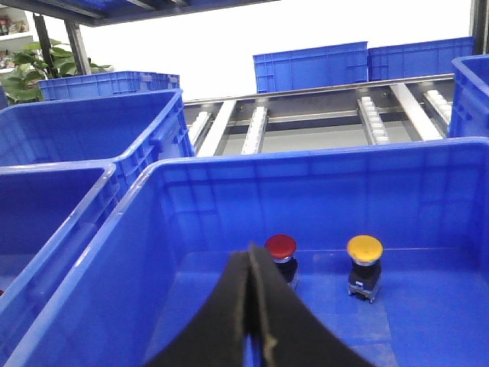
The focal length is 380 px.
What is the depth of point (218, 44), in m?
2.08
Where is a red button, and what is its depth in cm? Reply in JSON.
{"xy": [280, 247], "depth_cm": 45.6}
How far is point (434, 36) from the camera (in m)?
1.89
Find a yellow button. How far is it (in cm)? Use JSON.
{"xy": [364, 248], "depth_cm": 43.3}
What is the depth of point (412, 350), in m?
0.40
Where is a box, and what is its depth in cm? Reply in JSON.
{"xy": [321, 164], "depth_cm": 47.2}
